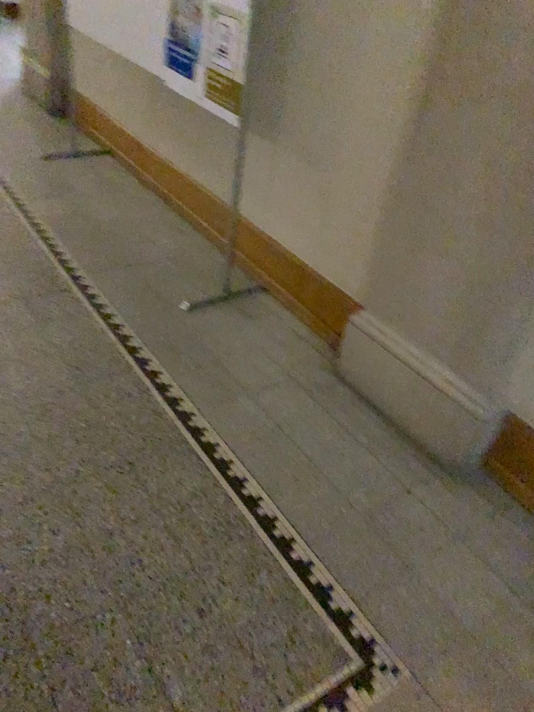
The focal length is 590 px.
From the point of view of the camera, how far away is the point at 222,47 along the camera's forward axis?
6.94 ft

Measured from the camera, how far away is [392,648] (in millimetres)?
1395

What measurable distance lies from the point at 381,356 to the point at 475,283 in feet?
1.46

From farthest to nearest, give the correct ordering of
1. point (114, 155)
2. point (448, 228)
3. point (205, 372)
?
point (114, 155), point (205, 372), point (448, 228)

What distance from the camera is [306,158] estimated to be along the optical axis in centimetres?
230

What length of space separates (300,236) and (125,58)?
1247 mm

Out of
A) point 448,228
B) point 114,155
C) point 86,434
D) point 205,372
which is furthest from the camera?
point 114,155

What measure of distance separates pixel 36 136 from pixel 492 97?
3.27 metres

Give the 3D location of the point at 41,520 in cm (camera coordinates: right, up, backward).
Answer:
(-59, -45, -155)

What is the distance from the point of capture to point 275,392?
82.7 inches

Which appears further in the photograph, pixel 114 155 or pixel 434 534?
pixel 114 155

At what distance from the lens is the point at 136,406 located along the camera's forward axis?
194 centimetres

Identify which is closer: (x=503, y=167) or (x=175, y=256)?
(x=503, y=167)

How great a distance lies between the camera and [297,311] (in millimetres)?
2518

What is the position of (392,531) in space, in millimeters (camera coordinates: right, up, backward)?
(359, -520, -1674)

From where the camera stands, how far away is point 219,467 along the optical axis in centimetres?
178

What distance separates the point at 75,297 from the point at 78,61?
7.36 ft

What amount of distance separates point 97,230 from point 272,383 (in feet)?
4.41

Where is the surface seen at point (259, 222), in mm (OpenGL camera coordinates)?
(-33, 567, -2650)

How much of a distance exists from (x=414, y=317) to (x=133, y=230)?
5.35ft

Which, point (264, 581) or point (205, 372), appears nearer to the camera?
point (264, 581)

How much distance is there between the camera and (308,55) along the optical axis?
2137 mm

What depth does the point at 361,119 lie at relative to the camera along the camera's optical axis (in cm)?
201
